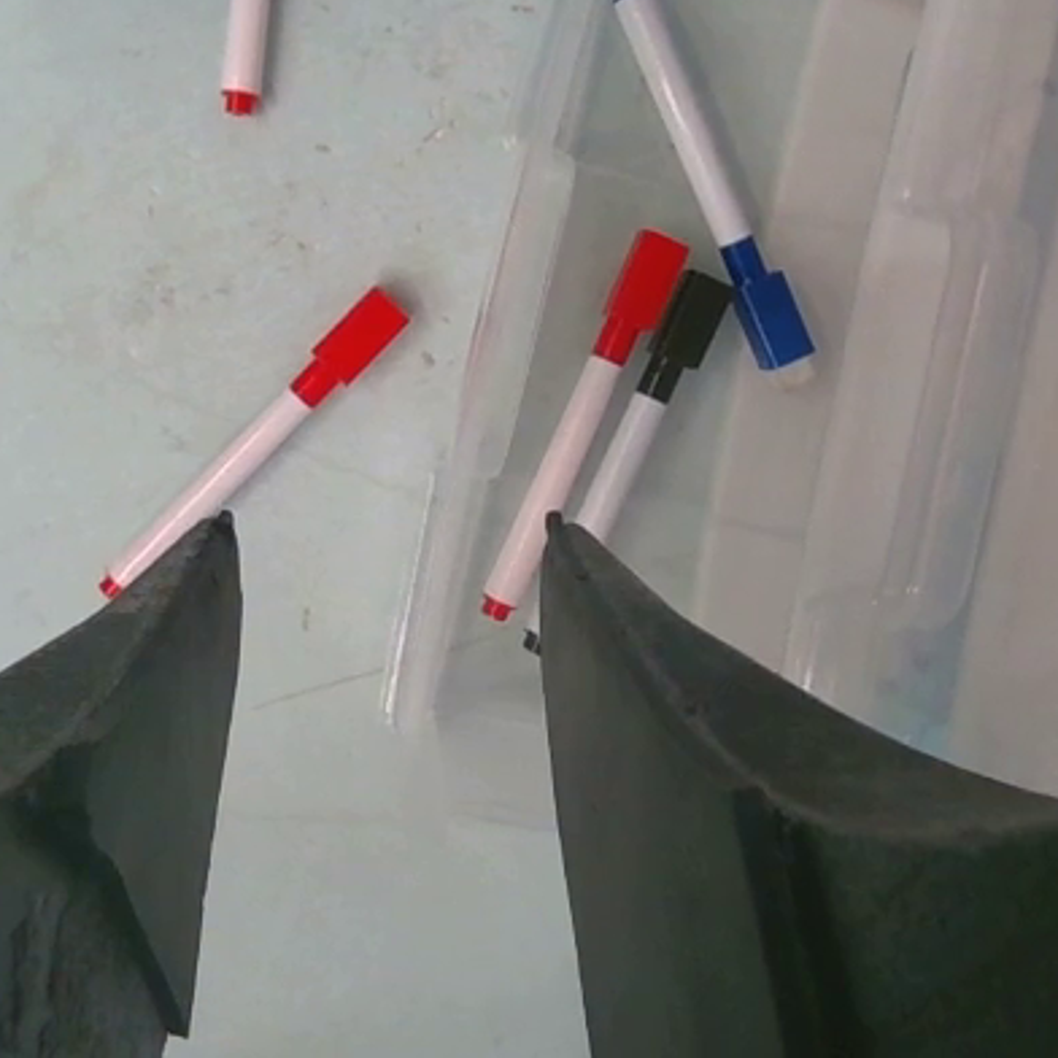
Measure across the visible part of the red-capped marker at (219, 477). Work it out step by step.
Real size ~ 10.5 cm
Edge pixels: (104, 593), (396, 301)
Size in the image = sqrt((396 - 104)**2 + (593 - 301)**2) = 413 px
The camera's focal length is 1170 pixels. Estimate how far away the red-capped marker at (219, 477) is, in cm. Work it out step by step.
Distance = focal length * real size / size in the image = 1170 * 10.5 / 413 = 29.7 cm
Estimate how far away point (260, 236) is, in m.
0.301
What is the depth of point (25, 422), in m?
0.301
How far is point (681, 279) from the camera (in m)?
0.295
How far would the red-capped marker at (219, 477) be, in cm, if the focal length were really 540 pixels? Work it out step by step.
Distance = focal length * real size / size in the image = 540 * 10.5 / 413 = 13.7 cm
